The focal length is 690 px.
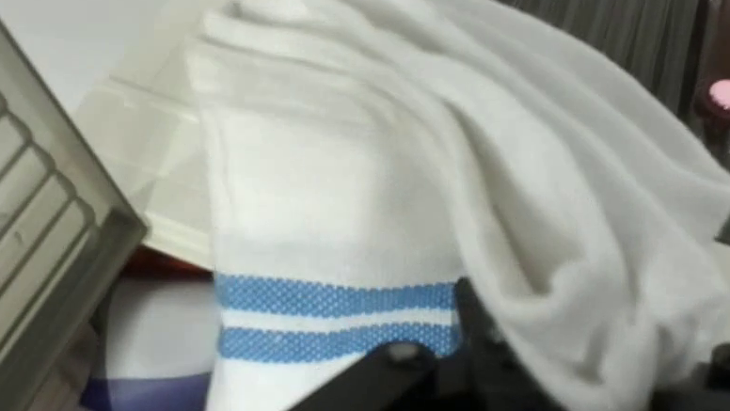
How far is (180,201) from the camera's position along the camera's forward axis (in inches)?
9.15

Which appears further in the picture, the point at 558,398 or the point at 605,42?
the point at 605,42

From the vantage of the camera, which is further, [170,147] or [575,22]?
[575,22]

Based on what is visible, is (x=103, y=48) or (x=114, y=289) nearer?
(x=114, y=289)

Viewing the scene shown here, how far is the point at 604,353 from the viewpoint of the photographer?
122 millimetres

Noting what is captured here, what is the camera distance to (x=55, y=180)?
0.202 meters

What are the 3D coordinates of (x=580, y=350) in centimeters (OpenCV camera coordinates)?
(3.9, 2.6, 12.1)

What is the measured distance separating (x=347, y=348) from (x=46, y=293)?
99mm

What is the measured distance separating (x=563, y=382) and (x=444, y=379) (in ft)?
0.072

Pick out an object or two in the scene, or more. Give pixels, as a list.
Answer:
- blue-striped cloth (333,197)

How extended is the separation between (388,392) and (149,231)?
145 mm

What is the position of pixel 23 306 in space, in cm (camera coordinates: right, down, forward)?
(-9.8, 2.9, 20.3)

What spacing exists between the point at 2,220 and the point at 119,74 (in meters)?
0.090

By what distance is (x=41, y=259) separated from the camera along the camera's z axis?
8.08 inches

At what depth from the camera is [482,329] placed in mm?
130

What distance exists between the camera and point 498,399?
0.332 ft

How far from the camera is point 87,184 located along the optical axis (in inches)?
8.31

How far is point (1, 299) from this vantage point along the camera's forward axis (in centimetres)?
19.4
